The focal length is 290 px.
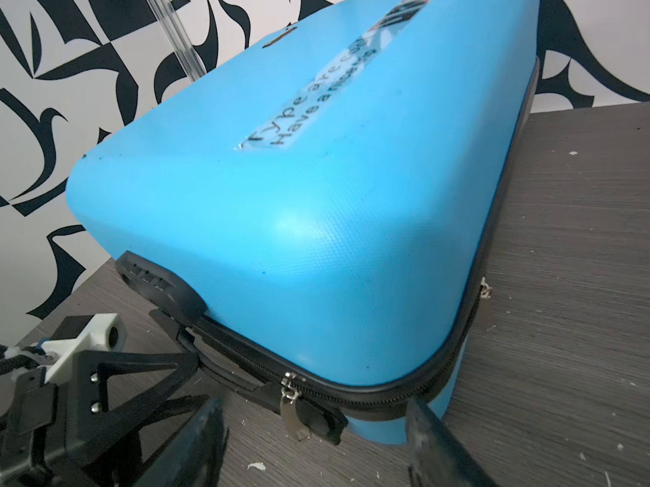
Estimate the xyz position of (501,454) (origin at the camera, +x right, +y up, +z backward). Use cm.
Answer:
(11.4, -12.8, -18.7)

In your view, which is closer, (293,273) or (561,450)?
(293,273)

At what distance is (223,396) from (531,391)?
0.26 meters

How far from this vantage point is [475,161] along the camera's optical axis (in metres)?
0.13

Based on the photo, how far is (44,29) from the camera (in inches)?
19.30

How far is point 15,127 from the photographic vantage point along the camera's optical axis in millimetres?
475

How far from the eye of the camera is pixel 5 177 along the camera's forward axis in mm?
472

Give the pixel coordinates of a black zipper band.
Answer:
[370,399]

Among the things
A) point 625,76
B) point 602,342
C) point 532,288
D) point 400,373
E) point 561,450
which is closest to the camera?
point 400,373

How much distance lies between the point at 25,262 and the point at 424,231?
708 millimetres

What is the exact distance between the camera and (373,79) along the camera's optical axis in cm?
12.6

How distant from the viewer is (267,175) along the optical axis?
101mm

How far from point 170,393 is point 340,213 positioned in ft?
0.66

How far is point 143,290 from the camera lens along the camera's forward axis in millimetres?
164

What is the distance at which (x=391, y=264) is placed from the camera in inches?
3.60

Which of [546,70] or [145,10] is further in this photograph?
[145,10]

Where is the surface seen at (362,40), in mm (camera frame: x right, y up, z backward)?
(23, 116, -177)

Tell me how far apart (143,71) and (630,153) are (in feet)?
2.77
